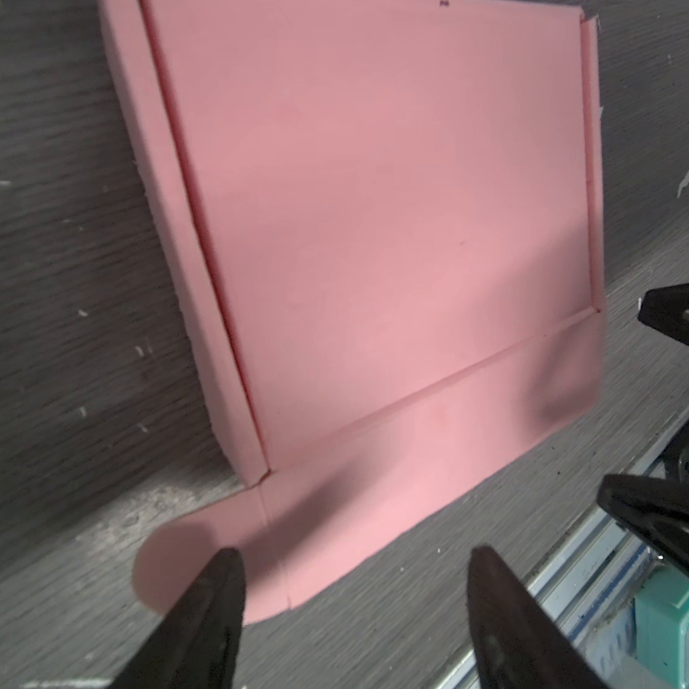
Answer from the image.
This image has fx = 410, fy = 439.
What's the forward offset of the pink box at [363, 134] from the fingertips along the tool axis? Roughly 54 millimetres ahead of the tips.
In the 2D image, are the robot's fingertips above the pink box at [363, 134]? No.
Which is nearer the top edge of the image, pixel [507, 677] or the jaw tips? The jaw tips are nearer the top of the image than pixel [507, 677].
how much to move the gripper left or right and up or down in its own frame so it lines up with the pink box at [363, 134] It's 4 millimetres right and 84 millimetres up in the gripper's frame.
